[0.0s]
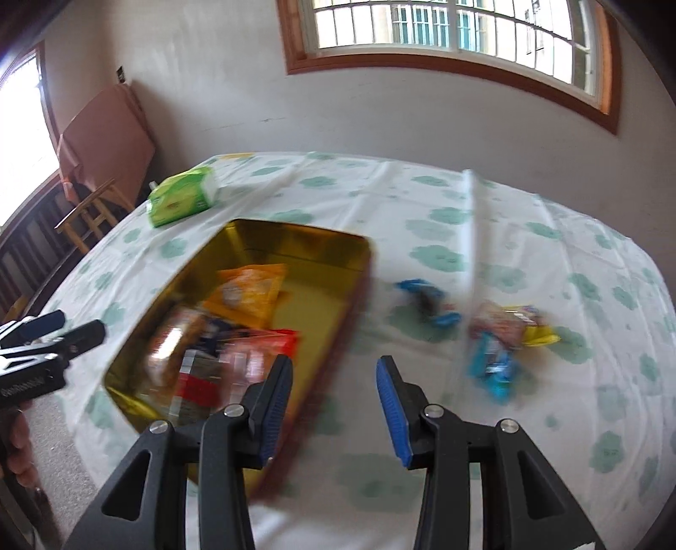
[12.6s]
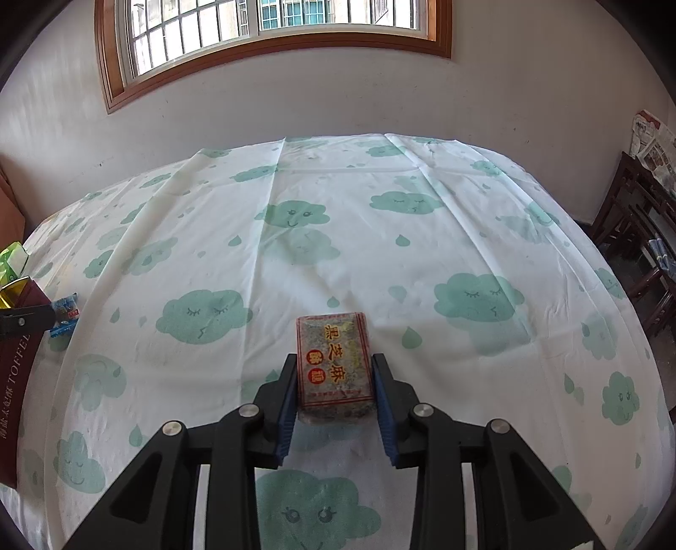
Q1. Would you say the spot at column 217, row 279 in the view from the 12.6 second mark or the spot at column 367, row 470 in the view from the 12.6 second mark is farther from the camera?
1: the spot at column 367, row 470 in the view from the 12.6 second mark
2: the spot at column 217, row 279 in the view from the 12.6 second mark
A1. 2: the spot at column 217, row 279 in the view from the 12.6 second mark

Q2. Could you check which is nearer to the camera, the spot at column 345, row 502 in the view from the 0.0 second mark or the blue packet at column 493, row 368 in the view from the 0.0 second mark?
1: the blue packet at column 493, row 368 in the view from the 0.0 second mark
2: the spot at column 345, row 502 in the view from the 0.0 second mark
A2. 2: the spot at column 345, row 502 in the view from the 0.0 second mark

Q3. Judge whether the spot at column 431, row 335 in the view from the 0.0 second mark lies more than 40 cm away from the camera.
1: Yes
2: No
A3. 2: No

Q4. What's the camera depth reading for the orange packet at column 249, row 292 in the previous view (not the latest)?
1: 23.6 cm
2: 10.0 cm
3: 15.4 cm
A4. 1: 23.6 cm

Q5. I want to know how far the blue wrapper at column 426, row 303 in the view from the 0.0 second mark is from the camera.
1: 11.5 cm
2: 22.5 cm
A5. 2: 22.5 cm

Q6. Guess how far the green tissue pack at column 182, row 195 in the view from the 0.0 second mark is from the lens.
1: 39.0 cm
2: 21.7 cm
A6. 1: 39.0 cm

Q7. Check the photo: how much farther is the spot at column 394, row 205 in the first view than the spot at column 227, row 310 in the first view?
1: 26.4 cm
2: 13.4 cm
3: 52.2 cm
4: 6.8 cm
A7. 2: 13.4 cm

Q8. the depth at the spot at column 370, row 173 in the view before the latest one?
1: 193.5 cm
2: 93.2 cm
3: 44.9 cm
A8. 3: 44.9 cm

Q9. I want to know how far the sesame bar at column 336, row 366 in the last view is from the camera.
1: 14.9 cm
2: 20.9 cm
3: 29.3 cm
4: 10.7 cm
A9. 4: 10.7 cm

